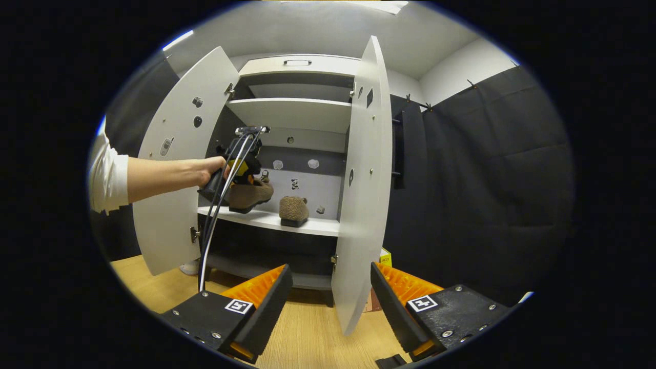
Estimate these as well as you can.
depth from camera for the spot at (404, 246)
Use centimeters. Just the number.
91.5

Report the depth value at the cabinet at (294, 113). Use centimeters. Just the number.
58.1

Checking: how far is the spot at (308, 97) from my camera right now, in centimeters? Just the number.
69.0

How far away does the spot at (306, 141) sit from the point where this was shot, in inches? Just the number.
29.8

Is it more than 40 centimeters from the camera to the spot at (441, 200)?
Yes.

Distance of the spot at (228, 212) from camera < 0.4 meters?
No.

